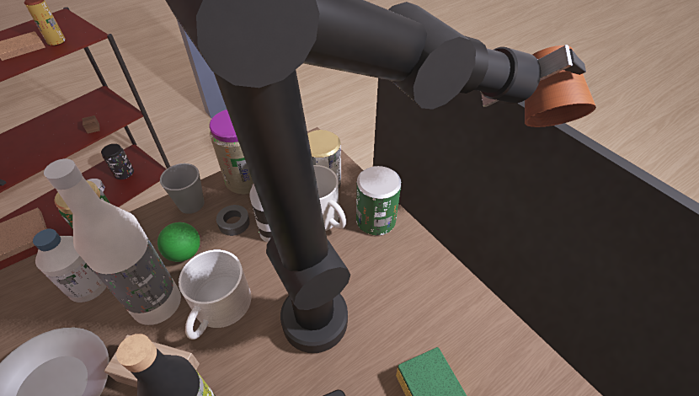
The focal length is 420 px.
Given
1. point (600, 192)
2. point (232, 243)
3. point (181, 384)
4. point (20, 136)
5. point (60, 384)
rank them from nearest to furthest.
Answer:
point (181, 384) < point (60, 384) < point (600, 192) < point (232, 243) < point (20, 136)

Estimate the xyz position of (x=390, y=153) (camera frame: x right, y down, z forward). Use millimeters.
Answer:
(108, -117, 1115)

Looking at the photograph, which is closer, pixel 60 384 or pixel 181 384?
pixel 181 384

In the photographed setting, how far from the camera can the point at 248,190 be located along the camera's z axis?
817 mm

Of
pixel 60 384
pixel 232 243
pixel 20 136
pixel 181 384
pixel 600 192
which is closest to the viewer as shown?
pixel 181 384

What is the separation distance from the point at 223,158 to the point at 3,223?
1.429m

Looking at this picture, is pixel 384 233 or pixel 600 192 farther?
pixel 384 233

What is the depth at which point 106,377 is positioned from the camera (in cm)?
57.9

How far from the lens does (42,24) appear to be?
4.205 feet

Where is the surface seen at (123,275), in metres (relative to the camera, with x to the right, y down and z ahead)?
(-0.293, 0.100, 0.549)

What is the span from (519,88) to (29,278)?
2.633 ft

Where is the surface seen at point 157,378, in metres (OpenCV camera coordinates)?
(-0.190, 0.179, 0.421)

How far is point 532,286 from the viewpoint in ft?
2.910

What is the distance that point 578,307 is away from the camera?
806 millimetres

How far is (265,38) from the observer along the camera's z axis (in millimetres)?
255

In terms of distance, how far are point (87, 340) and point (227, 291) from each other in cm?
20.5

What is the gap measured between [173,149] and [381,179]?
1.550m

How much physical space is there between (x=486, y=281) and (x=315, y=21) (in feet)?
2.915

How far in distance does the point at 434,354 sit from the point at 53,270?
1.815ft

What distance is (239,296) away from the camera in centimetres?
62.6

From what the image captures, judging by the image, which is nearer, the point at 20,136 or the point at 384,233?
the point at 384,233

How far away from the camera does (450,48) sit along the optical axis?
1.284ft

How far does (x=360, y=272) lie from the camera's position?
714 mm
